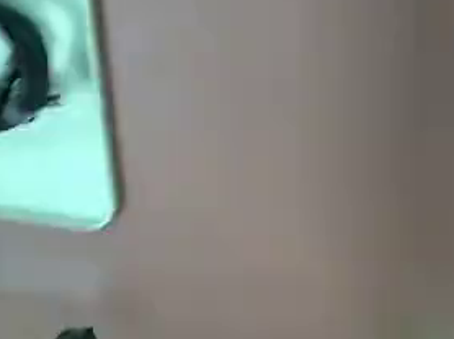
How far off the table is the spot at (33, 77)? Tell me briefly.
It's 0.9 inches up.
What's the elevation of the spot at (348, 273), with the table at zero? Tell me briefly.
It's 0.0 inches up.
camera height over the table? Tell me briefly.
The camera is at 20.2 inches.
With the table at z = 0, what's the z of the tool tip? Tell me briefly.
I'd estimate 15.7 inches.
